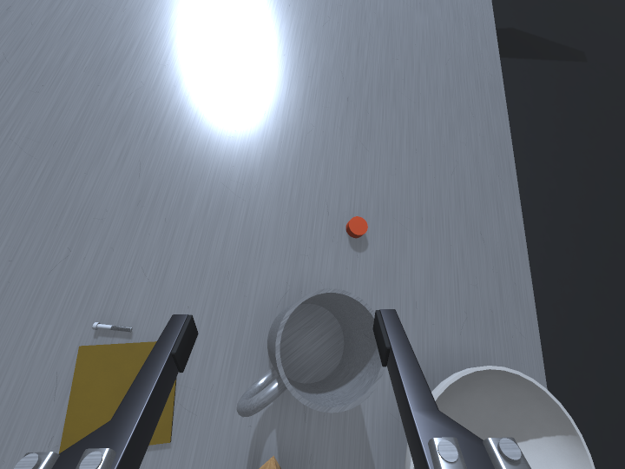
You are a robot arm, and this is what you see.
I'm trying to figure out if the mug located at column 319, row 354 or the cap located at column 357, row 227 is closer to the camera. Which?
the mug
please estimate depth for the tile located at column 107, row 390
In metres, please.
0.233 metres
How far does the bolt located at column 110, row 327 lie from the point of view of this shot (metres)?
0.245 metres
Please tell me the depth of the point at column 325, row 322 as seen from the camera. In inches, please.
11.2 inches
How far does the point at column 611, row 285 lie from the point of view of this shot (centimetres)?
145.7 centimetres
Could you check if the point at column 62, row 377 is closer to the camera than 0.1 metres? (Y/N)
N
